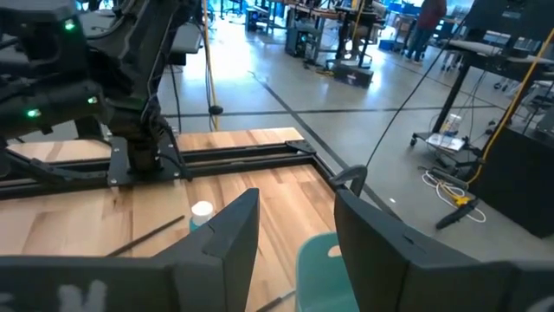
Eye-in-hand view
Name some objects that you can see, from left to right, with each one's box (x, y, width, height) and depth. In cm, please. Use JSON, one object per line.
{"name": "small bottle with white cap", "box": [190, 201, 24, 30], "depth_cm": 36.1}
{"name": "computer tower", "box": [245, 8, 15, 24], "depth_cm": 576.1}
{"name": "computer tower", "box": [285, 23, 34, 34], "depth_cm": 509.3}
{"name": "teal plastic container", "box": [296, 232, 63, 80], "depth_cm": 36.9}
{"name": "white cable", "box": [422, 171, 64, 53], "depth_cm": 228.1}
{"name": "black clamp", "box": [435, 198, 44, 32], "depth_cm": 177.4}

